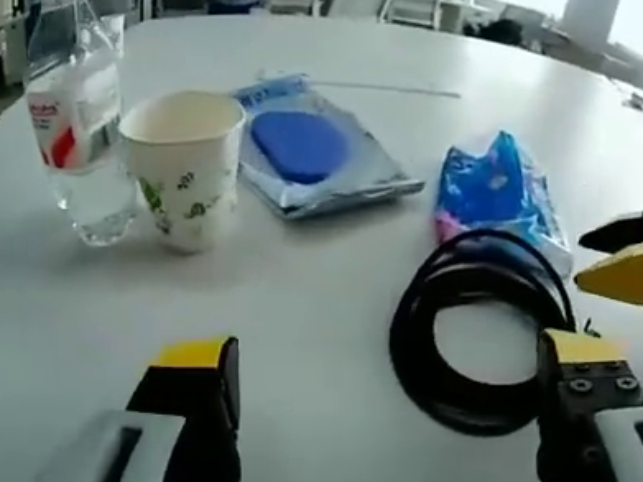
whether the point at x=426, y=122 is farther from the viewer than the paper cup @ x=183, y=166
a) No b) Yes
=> b) Yes
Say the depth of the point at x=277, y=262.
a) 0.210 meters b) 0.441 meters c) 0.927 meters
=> a) 0.210 meters
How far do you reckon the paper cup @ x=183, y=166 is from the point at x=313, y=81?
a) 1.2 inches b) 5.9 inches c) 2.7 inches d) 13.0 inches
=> d) 13.0 inches
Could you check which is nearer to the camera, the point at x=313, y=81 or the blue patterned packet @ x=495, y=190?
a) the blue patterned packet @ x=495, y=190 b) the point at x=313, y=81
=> a) the blue patterned packet @ x=495, y=190
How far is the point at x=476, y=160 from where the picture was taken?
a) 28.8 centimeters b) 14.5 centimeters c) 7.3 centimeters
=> a) 28.8 centimeters
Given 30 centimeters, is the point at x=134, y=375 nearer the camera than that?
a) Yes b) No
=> a) Yes
